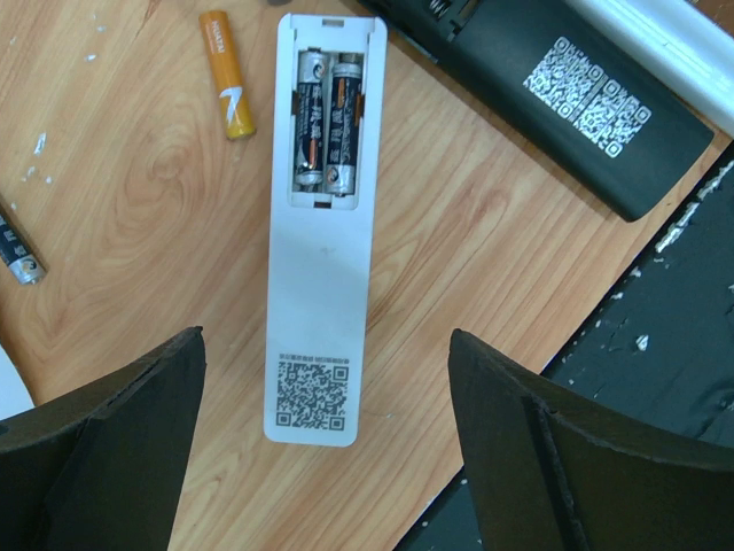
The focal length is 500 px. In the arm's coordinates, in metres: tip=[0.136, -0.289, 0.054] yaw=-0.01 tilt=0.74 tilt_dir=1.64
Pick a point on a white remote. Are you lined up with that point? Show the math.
White remote: at (318, 299)
Where the gripper would land if lowered vertically: (331, 319)
Gap right in the image ≈ -0.005 m
Gap up in the image ≈ 0.007 m
Image right, in the arm's axes = (cos(yaw), sin(yaw)) = (cos(-0.01), sin(-0.01)) = (1.000, -0.010)
Image up, in the arm's axes = (-sin(yaw), cos(yaw)) = (0.010, 1.000)
Move = gap right * image right + gap up * image up = -0.005 * (1.000, -0.010) + 0.007 * (0.010, 1.000) = (-0.005, 0.007) m
Goal = tip + move = (0.136, -0.289) + (-0.005, 0.007) = (0.131, -0.282) m
Distance to move = sqrt((-0.005)^2 + 0.007^2) = 0.009 m
Lined up (within 0.02 m)? 0.009 < 0.02, so yes
